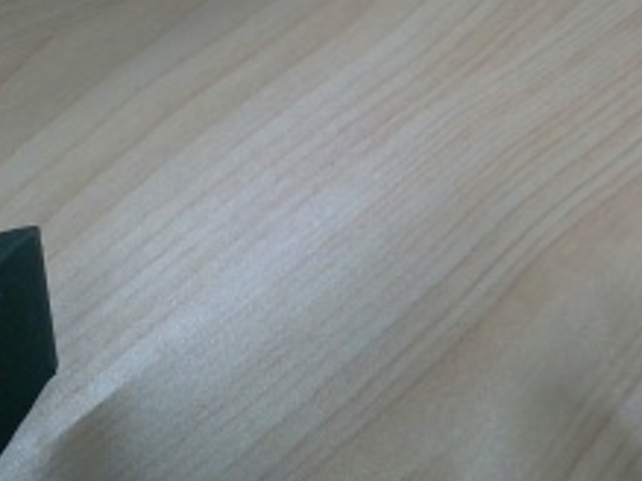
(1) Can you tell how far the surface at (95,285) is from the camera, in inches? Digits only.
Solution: 3.9
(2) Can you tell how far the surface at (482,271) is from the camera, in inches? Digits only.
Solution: 4.1
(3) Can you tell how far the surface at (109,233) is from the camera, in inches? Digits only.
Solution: 4.2
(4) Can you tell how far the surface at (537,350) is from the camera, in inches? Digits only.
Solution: 3.8
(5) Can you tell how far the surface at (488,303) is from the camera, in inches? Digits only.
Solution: 4.0
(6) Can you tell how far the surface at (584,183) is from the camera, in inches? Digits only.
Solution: 4.5
